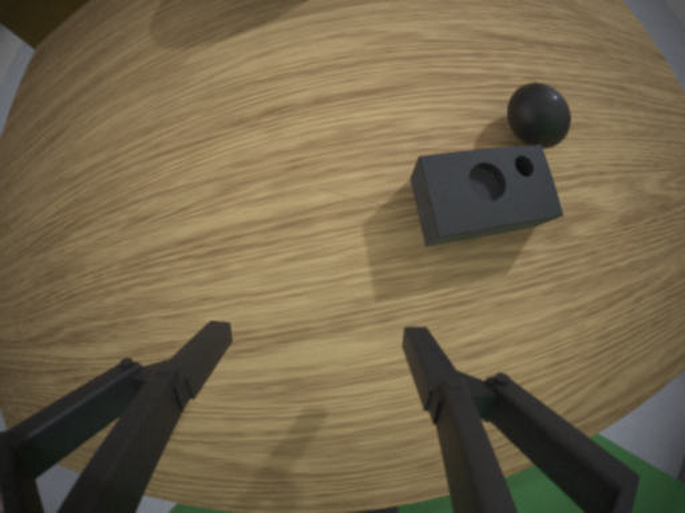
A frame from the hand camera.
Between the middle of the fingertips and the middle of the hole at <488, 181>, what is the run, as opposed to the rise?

~10.9 centimetres

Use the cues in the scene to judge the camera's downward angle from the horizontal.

~82 degrees

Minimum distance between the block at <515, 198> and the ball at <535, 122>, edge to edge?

~0.8 centimetres

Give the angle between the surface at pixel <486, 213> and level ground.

~0 degrees

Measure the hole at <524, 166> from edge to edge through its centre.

~1.2 centimetres

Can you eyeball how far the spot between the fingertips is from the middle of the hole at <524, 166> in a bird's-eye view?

~13.4 centimetres

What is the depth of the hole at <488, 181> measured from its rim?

~0.8 centimetres

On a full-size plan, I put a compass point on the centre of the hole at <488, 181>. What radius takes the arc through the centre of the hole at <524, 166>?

~2.6 centimetres

